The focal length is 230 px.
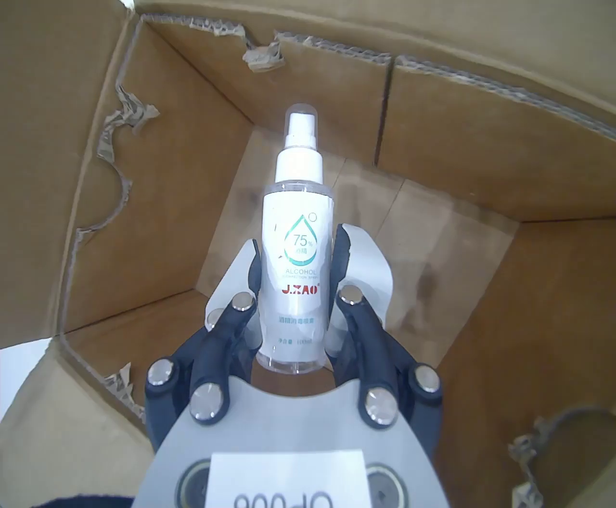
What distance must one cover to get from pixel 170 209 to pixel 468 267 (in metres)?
0.29

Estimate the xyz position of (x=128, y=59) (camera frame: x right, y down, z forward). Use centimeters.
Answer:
(-9.7, -11.0, 12.6)

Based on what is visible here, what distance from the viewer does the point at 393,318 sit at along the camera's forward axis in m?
0.23

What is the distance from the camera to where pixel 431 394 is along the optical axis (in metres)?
0.06

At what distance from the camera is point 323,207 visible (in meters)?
0.11

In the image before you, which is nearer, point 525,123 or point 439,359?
point 525,123

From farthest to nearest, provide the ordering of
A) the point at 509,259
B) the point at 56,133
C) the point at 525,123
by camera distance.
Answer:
1. the point at 509,259
2. the point at 56,133
3. the point at 525,123

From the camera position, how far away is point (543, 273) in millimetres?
144

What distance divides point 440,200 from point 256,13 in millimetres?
204

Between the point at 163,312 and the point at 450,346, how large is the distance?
11.45 inches

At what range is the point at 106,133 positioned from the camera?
135 mm

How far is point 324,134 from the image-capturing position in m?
0.20

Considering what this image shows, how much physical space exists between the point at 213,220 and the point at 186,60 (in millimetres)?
161

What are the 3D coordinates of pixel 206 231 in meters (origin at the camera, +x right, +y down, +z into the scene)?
(-0.108, -0.018, 0.278)

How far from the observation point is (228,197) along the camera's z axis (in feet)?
0.93

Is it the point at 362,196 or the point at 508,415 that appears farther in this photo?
the point at 362,196

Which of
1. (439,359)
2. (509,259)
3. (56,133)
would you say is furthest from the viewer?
(439,359)

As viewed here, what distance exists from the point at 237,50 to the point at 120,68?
0.07 m

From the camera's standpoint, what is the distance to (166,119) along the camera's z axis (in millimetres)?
166

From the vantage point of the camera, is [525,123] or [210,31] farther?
[210,31]

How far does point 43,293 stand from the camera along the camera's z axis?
0.14 m

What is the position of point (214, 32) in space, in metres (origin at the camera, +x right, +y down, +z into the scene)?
(-0.043, -0.116, 0.118)
